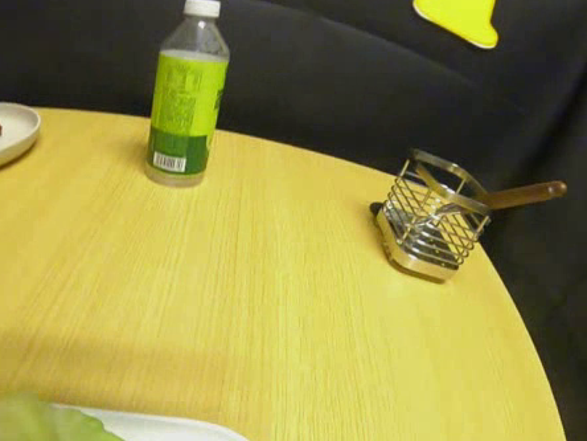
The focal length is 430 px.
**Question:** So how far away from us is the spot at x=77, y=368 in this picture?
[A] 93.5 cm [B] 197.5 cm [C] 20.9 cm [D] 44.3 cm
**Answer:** C

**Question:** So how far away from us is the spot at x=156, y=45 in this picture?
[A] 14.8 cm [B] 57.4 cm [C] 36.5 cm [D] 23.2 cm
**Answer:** B

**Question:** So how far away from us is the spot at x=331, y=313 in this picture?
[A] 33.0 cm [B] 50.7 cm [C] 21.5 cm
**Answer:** A

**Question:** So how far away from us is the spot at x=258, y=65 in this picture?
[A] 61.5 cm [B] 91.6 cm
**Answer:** A

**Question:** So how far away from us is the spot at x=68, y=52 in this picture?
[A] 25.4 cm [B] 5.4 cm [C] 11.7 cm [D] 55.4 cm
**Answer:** D

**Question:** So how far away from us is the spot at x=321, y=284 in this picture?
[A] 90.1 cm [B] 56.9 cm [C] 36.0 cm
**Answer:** C

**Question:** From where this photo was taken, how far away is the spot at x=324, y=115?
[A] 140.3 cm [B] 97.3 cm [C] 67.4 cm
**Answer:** C

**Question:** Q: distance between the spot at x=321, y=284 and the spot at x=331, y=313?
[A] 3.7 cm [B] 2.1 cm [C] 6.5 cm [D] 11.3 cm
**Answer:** A

